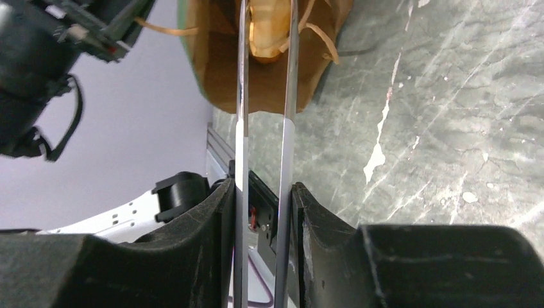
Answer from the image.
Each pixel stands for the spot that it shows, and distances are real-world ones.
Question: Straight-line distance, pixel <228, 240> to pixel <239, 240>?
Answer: About 0.010 metres

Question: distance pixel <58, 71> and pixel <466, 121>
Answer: About 0.304 metres

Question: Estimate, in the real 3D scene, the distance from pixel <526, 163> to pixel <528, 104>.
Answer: About 0.033 metres

